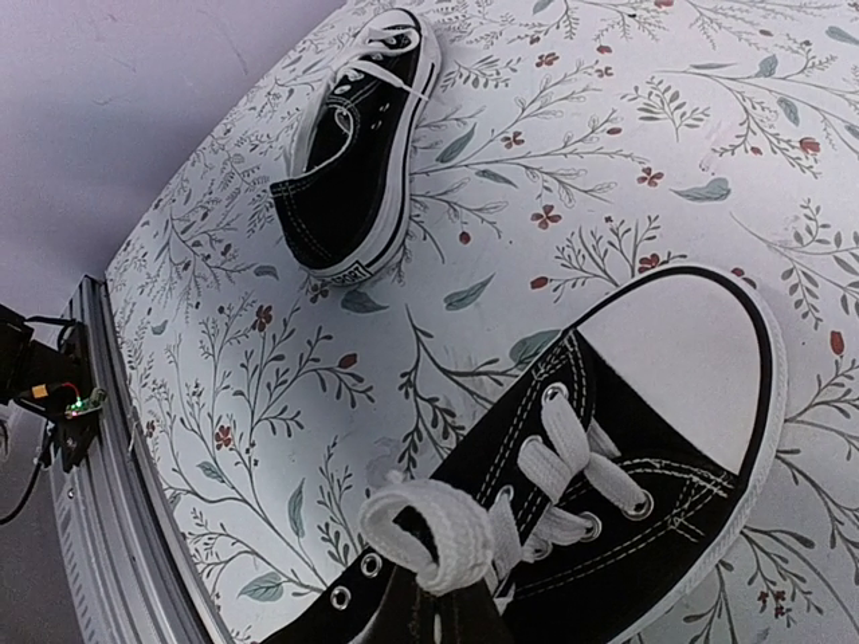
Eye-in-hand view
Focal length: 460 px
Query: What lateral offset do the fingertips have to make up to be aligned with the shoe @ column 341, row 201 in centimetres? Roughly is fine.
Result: 4 centimeters to the left
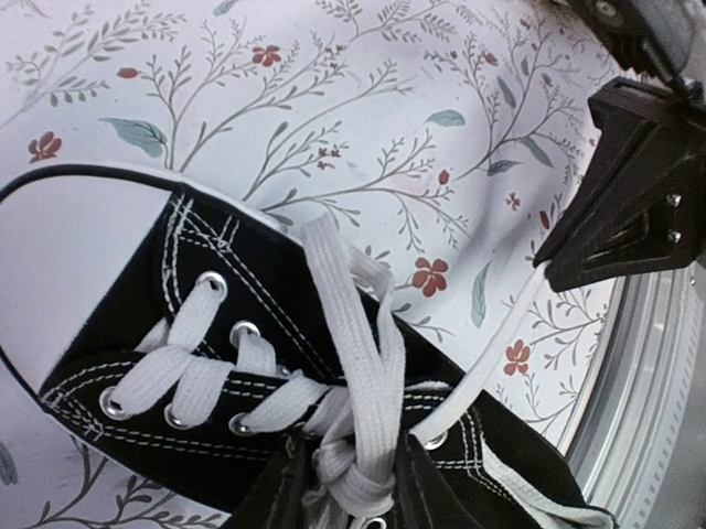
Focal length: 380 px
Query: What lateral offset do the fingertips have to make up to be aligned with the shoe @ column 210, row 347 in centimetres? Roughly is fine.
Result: 4 centimeters to the left
